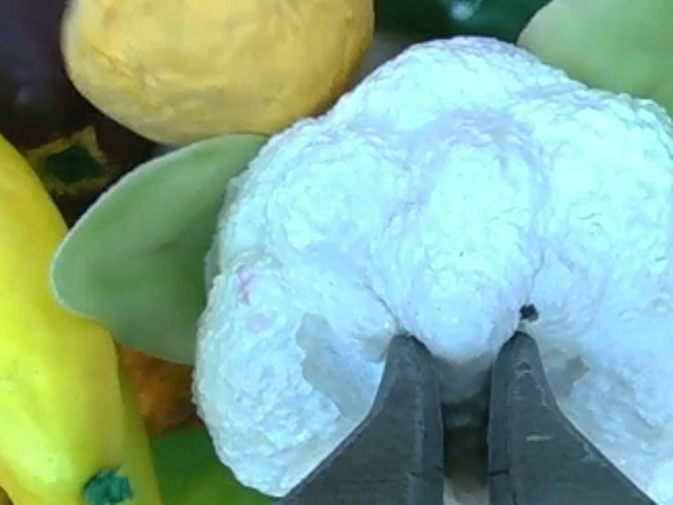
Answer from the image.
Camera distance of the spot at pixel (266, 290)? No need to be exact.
From where the picture was taken, the spot at pixel (266, 290) is about 0.15 m away.
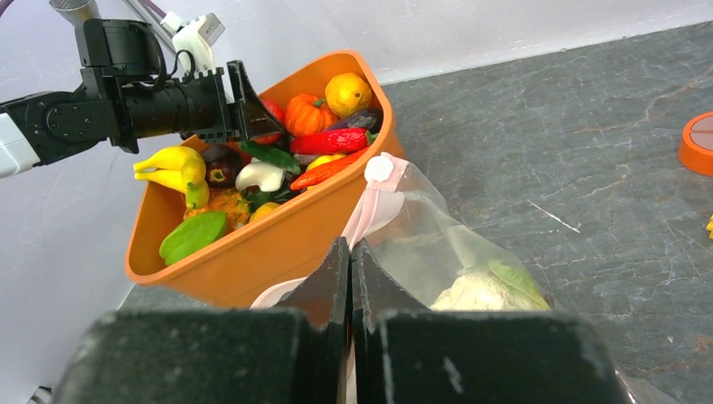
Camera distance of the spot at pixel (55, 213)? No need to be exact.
From where the picture was taken, the spot at pixel (55, 213) is about 0.68 m away.
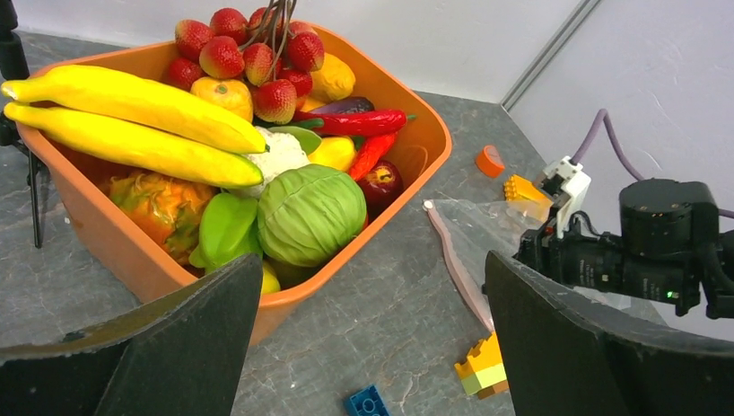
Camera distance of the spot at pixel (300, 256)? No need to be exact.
From where the picture was taken, the spot at pixel (300, 256) is about 0.31 m away.
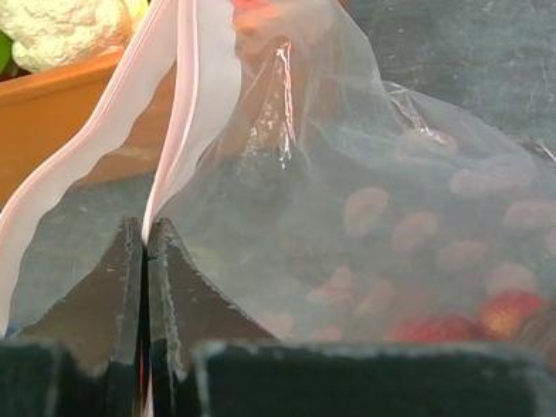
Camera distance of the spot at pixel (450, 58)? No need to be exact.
From where the picture was taken, the spot at pixel (450, 58) is about 0.50 m away.
